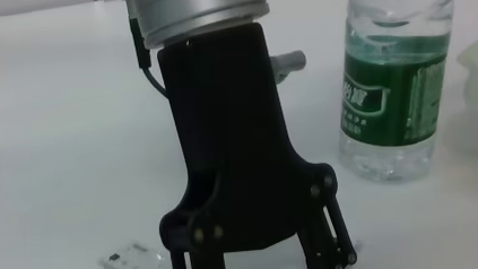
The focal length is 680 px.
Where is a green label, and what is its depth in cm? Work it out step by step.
Position in the image: (391, 101)
Edge pixels: (344, 99), (439, 100)
Span in the image = sqrt((439 - 344)^2 + (100 - 99)^2) = 95 px
Real span: about 5.5 cm
Depth = focal length * real span / span in the image = 680 * 5.5 / 95 = 39.4 cm
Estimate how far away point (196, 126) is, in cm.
28.7
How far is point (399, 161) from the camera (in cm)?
43.3
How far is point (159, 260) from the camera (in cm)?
40.2
